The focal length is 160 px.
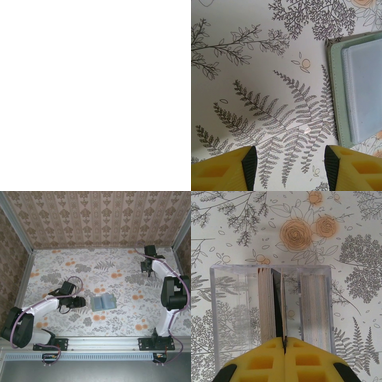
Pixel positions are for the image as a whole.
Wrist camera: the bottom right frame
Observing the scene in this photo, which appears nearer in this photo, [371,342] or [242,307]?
[242,307]

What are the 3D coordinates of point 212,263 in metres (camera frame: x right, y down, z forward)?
(-0.080, -0.024, 0.164)

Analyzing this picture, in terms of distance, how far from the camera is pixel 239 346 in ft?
0.539

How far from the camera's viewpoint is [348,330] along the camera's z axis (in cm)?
19.7

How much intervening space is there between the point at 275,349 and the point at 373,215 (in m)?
0.227

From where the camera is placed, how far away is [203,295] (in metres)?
0.160

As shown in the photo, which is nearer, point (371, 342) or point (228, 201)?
point (228, 201)

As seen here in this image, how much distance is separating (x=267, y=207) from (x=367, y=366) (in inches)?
9.21

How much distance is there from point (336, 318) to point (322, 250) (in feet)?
0.282

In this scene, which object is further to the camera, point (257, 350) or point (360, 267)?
point (360, 267)

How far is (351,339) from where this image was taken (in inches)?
7.79

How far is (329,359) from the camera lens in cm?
6.6

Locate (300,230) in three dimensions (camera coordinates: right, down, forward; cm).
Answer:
(1.8, -6.8, 18.9)

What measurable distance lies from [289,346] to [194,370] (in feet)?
0.444

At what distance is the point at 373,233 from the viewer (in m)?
0.213

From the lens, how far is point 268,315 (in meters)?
0.103

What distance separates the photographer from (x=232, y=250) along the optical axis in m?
0.169
